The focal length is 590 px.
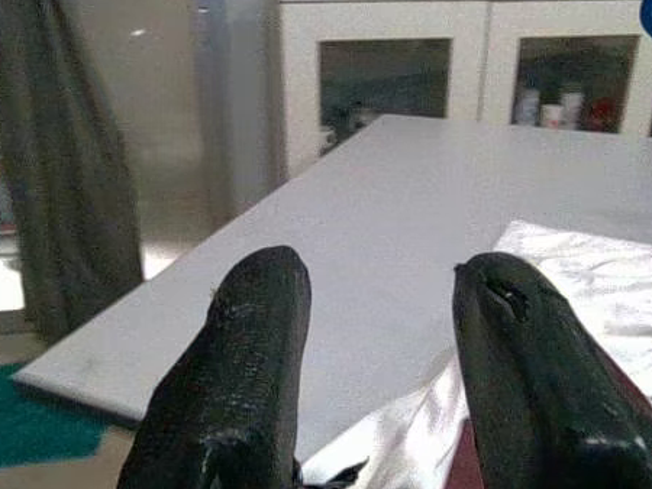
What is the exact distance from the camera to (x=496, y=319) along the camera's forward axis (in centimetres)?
8.0

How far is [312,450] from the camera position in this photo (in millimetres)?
269

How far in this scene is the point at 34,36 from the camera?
3.818 ft

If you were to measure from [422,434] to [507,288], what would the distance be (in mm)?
196

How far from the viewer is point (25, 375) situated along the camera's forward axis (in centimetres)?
33.4

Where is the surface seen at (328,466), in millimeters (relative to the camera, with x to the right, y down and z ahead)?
(1, 97, 258)

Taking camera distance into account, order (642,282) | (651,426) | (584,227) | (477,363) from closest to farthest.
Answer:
(651,426)
(477,363)
(642,282)
(584,227)

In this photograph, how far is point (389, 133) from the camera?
85.3 centimetres

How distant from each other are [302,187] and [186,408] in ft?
1.879

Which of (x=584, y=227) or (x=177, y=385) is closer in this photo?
(x=177, y=385)

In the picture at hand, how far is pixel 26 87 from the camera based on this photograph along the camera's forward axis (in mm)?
1192

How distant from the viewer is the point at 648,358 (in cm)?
31.9

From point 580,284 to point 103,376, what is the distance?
0.307 meters

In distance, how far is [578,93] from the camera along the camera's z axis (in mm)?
1201

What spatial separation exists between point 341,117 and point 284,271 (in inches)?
42.03

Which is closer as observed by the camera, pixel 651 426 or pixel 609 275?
pixel 651 426

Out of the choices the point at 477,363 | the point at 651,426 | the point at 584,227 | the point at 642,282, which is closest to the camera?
the point at 651,426

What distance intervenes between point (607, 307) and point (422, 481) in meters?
0.197

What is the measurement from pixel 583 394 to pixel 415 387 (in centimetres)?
25.3

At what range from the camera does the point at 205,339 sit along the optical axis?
73 millimetres

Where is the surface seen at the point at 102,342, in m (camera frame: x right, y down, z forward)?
(-0.135, 0.059, 0.358)

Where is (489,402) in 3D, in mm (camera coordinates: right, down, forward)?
(23, 22, 82)

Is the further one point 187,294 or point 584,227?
point 584,227
